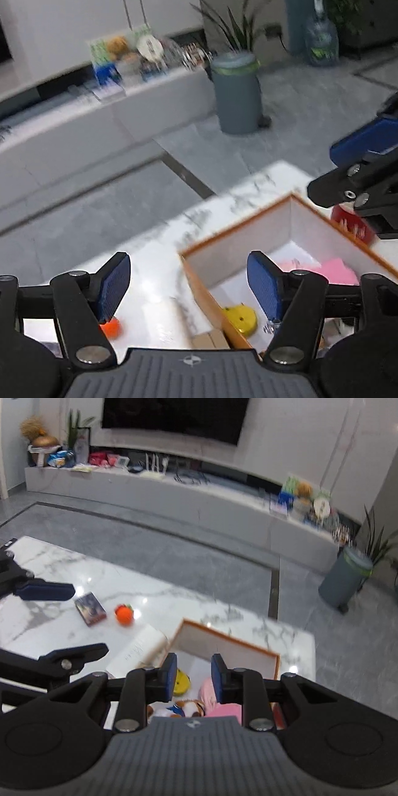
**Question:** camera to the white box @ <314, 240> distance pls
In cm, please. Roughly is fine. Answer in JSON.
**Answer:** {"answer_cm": 51}

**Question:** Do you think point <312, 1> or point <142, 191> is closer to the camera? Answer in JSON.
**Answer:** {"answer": "point <142, 191>"}

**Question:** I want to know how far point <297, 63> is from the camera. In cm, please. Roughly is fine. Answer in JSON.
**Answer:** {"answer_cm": 238}

